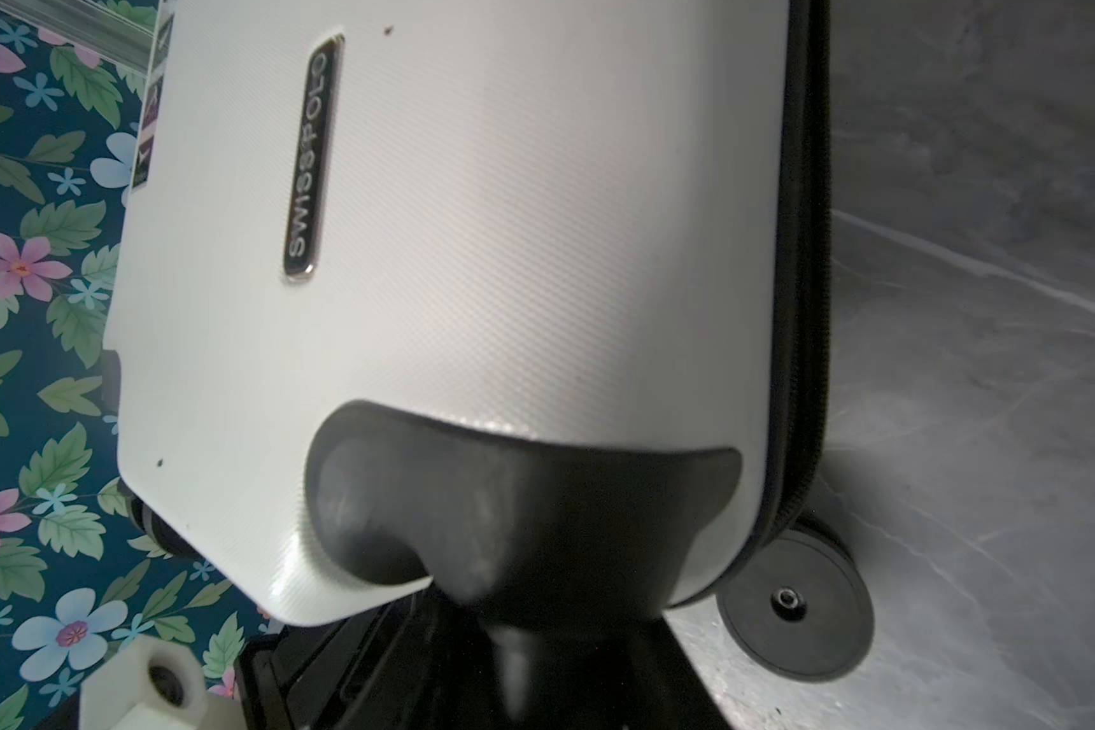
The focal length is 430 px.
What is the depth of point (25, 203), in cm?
45.5
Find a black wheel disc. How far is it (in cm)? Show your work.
Pixel: (794, 607)
Edges: (749, 655), (856, 570)
Span in the image = √((856 − 749)² + (655 − 570)²) = 137 px
Physical span ≈ 6.5 cm
Depth = focal length × physical span / span in the image = 430 × 6.5 / 137 = 20.4 cm
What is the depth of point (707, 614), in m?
0.235
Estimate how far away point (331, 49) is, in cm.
9.7
